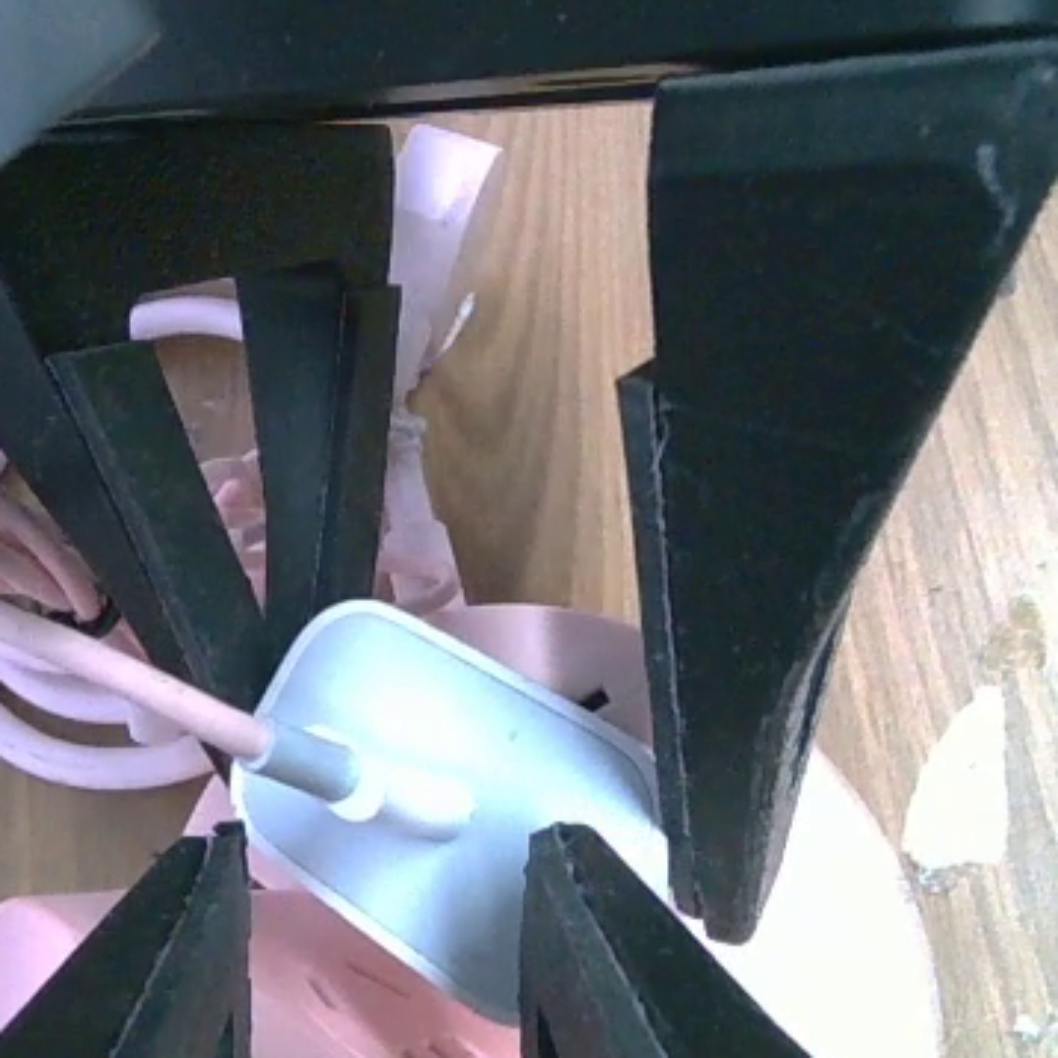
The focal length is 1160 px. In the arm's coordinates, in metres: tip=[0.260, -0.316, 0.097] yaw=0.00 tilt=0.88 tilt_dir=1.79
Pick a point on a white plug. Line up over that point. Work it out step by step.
White plug: pixel (459, 793)
Where the gripper would land: (410, 914)
Error right in the picture ≈ 0.005 m
Error up in the picture ≈ 0.010 m
Picture right, in the arm's axes = (cos(yaw), sin(yaw)) = (cos(0.00), sin(0.00)) = (1.000, 0.000)
Picture up, in the arm's axes = (-sin(yaw), cos(yaw)) = (0.000, 1.000)
Move = error right × picture right + error up × picture up = 0.005 × (1.000, 0.000) + 0.010 × (0.000, 1.000) = (0.005, 0.010) m
Goal = tip + move = (0.260, -0.316) + (0.005, 0.010) = (0.265, -0.306) m
Distance to move = √(0.005² + 0.010²) = 0.011 m
Lined up to begin with (within 0.02 m)? 0.011 < 0.02, so yes
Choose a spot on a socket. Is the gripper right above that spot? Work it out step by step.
Socket: pixel (459, 695)
Where the gripper would land: (410, 914)
Error right in the picture ≈ 0.005 m
Error up in the picture ≈ 0.019 m
Picture right, in the arm's axes = (cos(yaw), sin(yaw)) = (cos(0.00), sin(0.00)) = (1.000, 0.000)
Picture up, in the arm's axes = (-sin(yaw), cos(yaw)) = (0.000, 1.000)
Move = error right × picture right + error up × picture up = 0.005 × (1.000, 0.000) + 0.019 × (0.000, 1.000) = (0.005, 0.019) m
Goal = tip + move = (0.260, -0.316) + (0.005, 0.019) = (0.265, -0.297) m
Distance to move = √(0.005² + 0.019²) = 0.01965 m
Lined up (within 0.02 m)? 0.01965 < 0.02, so yes
